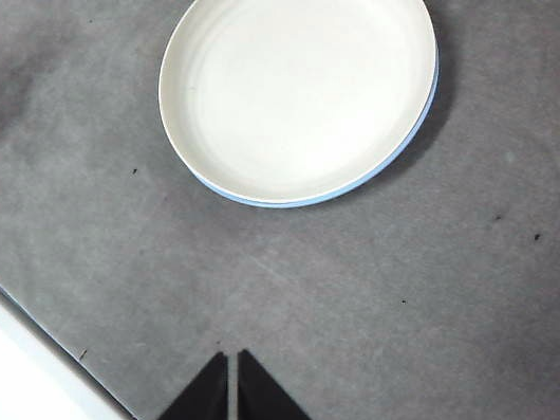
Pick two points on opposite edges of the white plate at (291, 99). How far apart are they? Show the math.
Real size ≈ 20.0 cm
Edge pixels: (160, 103), (429, 103)
Size in pixels = 429 - 160 = 269 px
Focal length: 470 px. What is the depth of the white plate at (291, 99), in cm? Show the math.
Depth = focal length · real size / size in pixels = 470 · 20.0 / 269 = 34.9 cm
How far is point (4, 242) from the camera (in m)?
0.438
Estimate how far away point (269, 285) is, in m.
0.344
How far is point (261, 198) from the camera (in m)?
0.339
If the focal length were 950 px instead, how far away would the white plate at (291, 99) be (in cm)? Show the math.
Depth = focal length · real size / size in pixels = 950 · 20.0 / 269 = 70.6 cm
